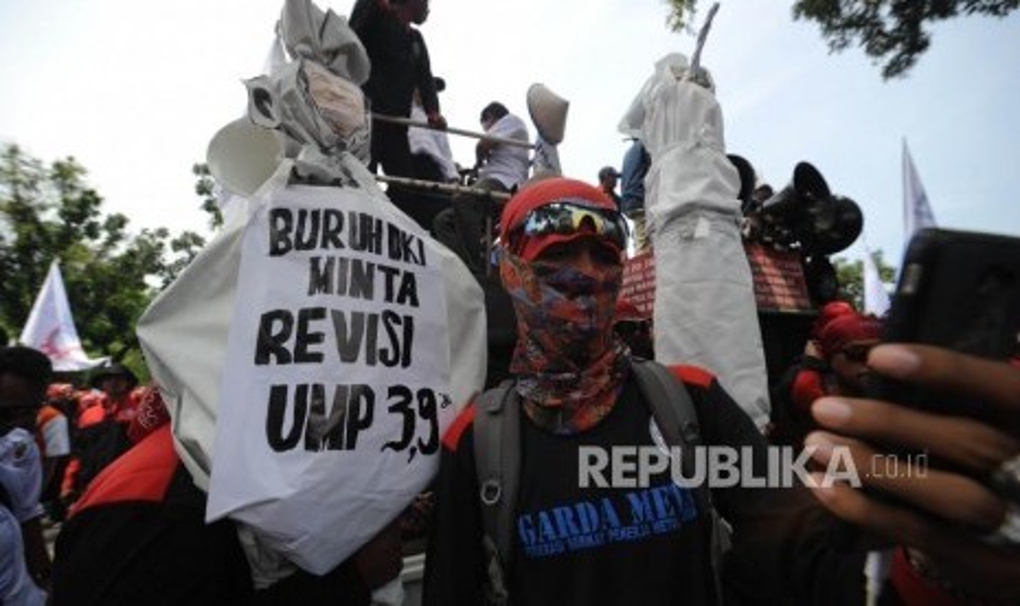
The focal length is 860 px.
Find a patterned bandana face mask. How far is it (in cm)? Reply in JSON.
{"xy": [564, 341], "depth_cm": 159.4}
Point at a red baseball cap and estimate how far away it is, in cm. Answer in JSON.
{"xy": [549, 198], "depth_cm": 163.8}
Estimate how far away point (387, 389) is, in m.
1.461
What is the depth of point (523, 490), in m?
1.473
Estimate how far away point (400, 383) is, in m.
1.484
